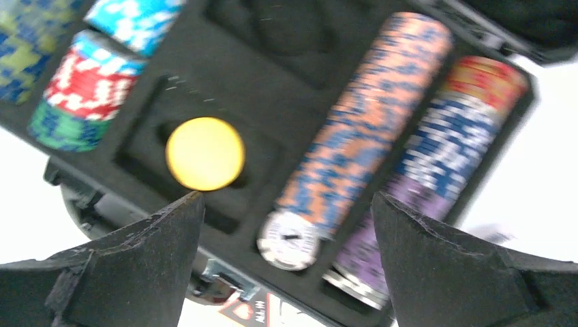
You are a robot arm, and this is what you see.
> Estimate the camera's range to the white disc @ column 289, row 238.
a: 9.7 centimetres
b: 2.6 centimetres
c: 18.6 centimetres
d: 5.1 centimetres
c: 18.6 centimetres
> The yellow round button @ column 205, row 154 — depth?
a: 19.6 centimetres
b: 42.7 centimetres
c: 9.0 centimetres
a: 19.6 centimetres
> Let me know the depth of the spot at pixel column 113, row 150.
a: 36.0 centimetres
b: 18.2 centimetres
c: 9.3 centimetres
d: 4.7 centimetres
b: 18.2 centimetres
